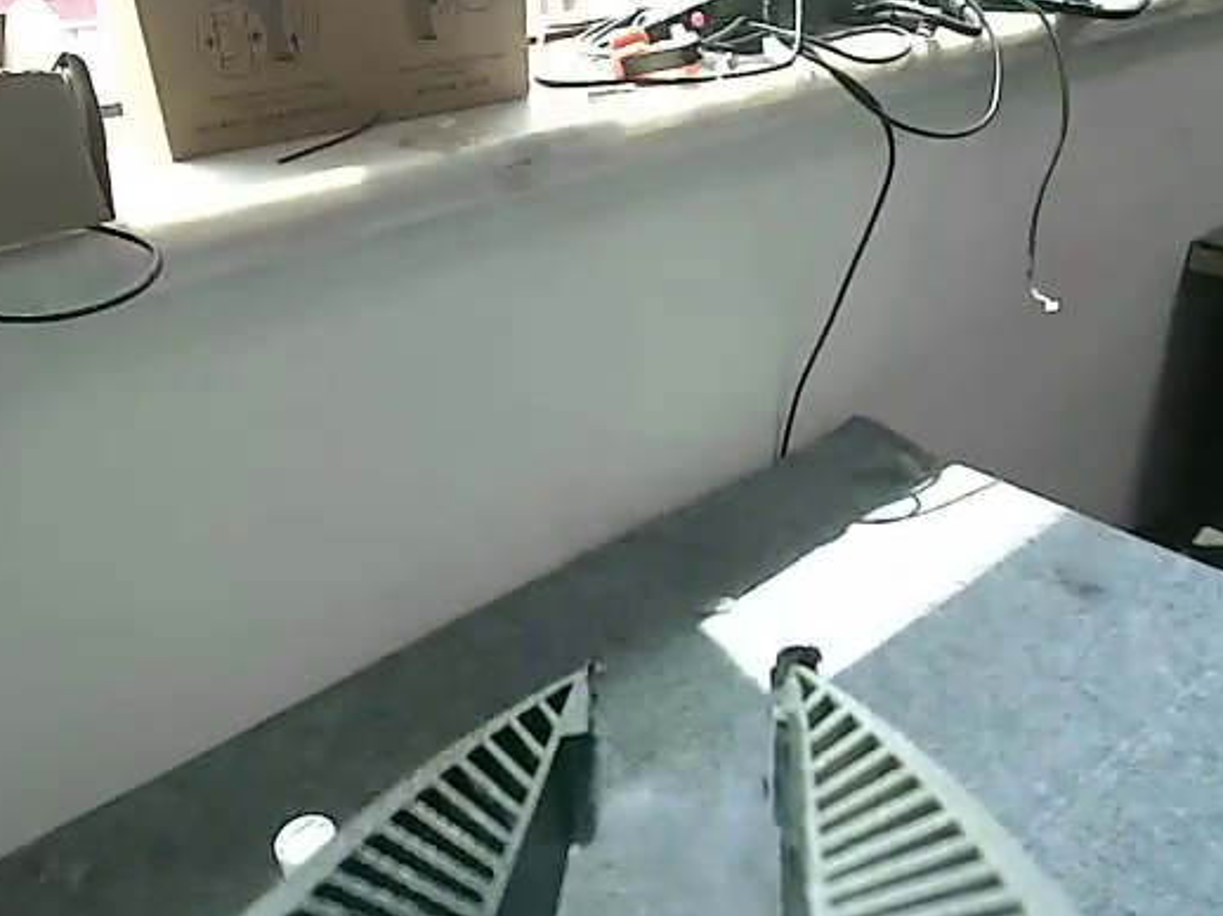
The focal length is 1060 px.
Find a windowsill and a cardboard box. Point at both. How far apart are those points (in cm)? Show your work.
Windowsill: pixel (407, 171), depth ≈ 44.4 cm
Cardboard box: pixel (234, 60), depth ≈ 44.3 cm
Difference across the image ≈ 8.4 cm
Depth difference = 44.4 - 44.3 = 0.1 cm
Total distance = sqrt(difference across the image^2 + depth difference^2) = sqrt(8.4^2 + 0.1^2) = 8.4 cm
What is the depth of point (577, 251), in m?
0.562
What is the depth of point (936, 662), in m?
0.570
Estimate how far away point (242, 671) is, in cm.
53.0
